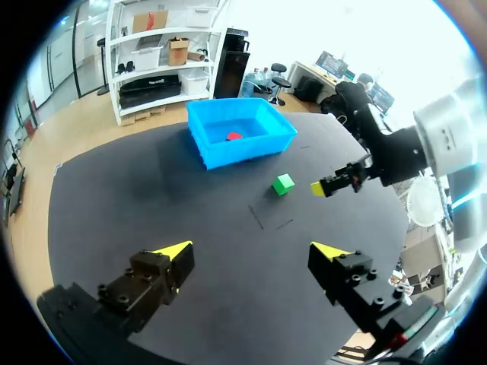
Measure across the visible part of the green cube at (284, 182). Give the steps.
True size ≈ 4.0 cm
Opposite edges: (275, 189), (290, 178)
Size in the image = √((290 − 275)² + (189 − 178)²) = 19 px
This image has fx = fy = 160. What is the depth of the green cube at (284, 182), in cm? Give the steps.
Distance = focal length × true size ÷ size in the image = 160 × 4.0 ÷ 19 = 33.7 cm
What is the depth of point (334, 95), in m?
1.54
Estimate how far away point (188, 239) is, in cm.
23.6
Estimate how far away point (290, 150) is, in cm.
43.0
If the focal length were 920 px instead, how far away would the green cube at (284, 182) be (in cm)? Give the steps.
Distance = focal length × true size ÷ size in the image = 920 × 4.0 ÷ 19 = 193.7 cm
